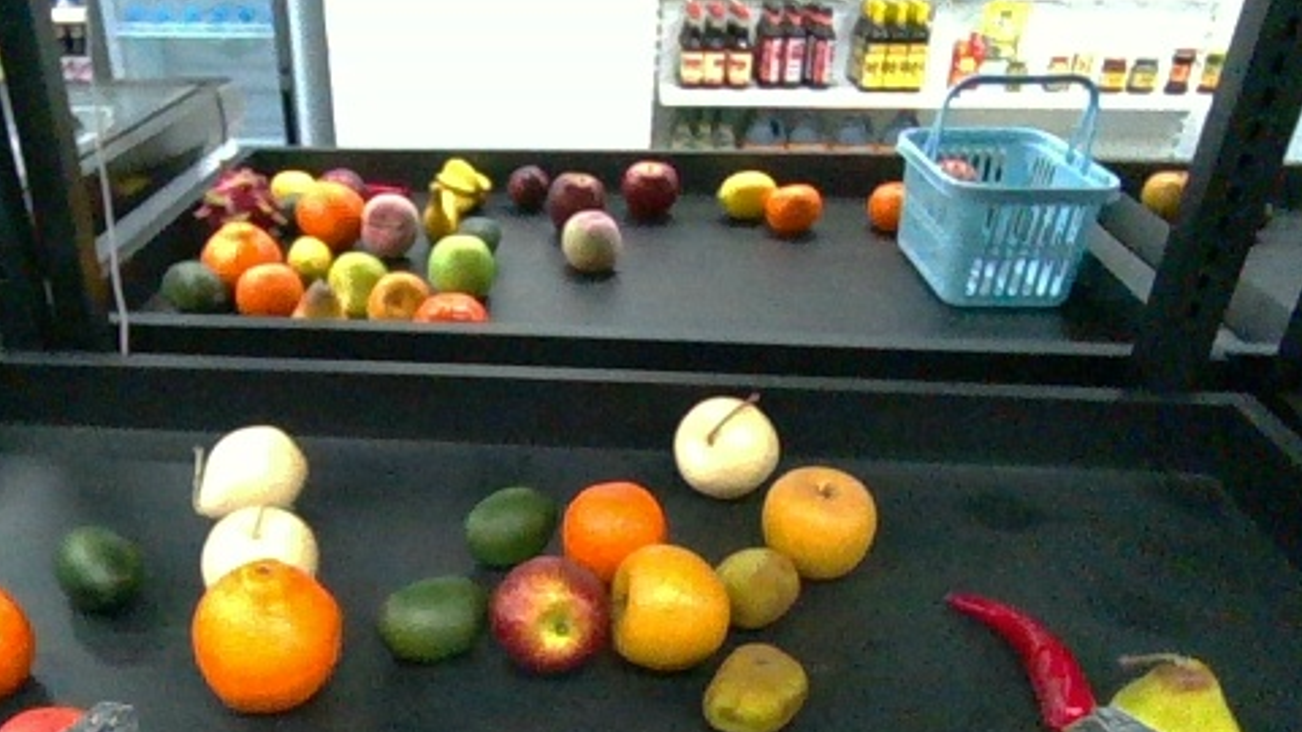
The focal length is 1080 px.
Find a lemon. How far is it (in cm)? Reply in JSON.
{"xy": [747, 196], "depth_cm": 184.0}
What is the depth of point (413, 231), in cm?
164.5
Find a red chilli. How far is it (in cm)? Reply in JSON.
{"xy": [1053, 671], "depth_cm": 74.6}
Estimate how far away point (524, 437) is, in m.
1.095
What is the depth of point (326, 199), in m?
1.661
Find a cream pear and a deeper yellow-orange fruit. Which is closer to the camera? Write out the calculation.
Cream pear: at (725, 445), depth ≈ 98.2 cm
Deeper yellow-orange fruit: at (671, 608), depth ≈ 74.8 cm
Comparison: 74.8 < 98.2
Closer: deeper yellow-orange fruit
